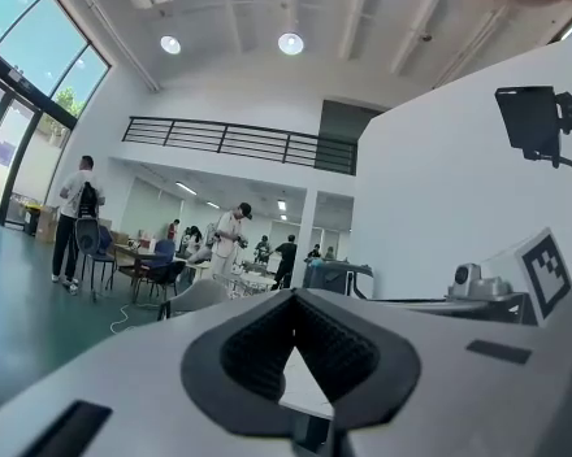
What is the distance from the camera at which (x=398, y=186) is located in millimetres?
2000

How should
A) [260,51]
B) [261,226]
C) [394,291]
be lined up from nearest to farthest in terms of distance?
[394,291], [260,51], [261,226]

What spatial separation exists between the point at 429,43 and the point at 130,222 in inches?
354.29

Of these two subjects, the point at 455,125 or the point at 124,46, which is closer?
the point at 455,125

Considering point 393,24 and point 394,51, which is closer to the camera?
point 393,24

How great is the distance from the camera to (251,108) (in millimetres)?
3960

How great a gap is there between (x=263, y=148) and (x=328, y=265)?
293.7 centimetres

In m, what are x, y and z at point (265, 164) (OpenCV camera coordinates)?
(-0.397, -1.243, 3.641)

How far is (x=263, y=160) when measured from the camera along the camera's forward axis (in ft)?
11.97

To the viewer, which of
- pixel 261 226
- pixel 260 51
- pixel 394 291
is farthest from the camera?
pixel 261 226

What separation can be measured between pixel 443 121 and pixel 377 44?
3.63 meters

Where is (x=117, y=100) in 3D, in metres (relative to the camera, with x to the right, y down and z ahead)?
(-4.410, -3.051, 3.385)

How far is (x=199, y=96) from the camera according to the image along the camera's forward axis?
13.326 ft

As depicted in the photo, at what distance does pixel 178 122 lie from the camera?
3.99 m

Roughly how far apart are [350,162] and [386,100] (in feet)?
6.25

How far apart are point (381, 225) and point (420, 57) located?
4276 millimetres

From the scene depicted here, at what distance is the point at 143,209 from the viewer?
536.8 cm

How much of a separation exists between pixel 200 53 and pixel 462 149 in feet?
19.45

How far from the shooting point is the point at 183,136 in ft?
13.03

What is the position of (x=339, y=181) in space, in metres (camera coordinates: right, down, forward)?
(1.025, -0.875, 3.538)

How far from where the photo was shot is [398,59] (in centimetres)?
301.9

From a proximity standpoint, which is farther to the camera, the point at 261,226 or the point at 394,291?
the point at 261,226

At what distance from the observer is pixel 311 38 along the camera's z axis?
3088mm
